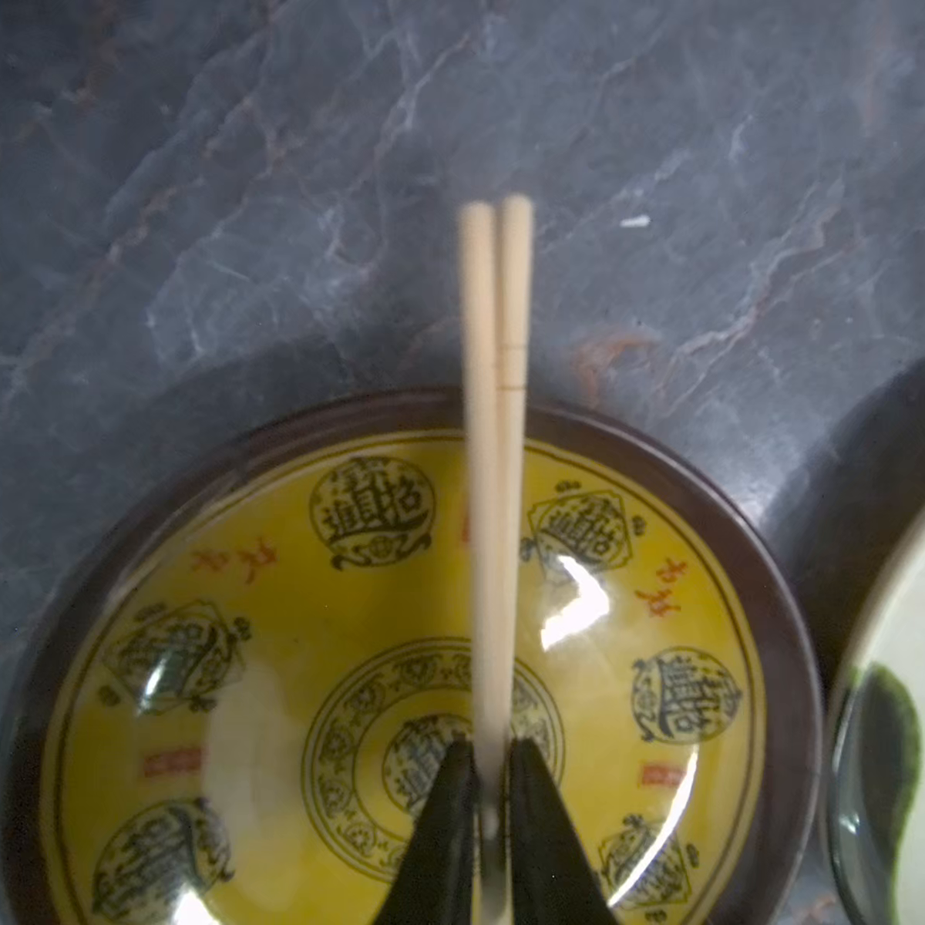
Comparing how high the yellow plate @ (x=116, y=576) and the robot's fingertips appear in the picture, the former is higher.
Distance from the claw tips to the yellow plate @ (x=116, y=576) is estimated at 0.07 meters.
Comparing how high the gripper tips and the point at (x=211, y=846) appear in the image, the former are higher.
